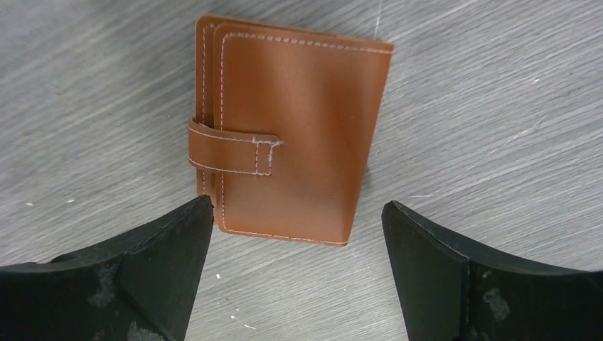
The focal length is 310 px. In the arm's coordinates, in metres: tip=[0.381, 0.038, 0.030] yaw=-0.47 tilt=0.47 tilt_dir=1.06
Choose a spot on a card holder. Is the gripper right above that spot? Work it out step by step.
Card holder: pixel (291, 81)
Going straight down, the gripper lands at: (296, 203)
Error right in the image ≈ -0.002 m
Error up in the image ≈ 0.059 m
Image right, in the arm's axes = (cos(yaw), sin(yaw)) = (cos(-0.47), sin(-0.47)) = (0.892, -0.453)
Image up, in the arm's axes = (-sin(yaw), cos(yaw)) = (0.453, 0.892)
Move = error right × image right + error up × image up = -0.002 × (0.892, -0.453) + 0.059 × (0.453, 0.892) = (0.025, 0.054) m
Target = tip + move = (0.381, 0.038) + (0.025, 0.054) = (0.406, 0.092) m
Length of the move = √(0.025² + 0.054²) = 0.060 m
Lined up (within 0.02 m)? 0.060 ≥ 0.02, so no
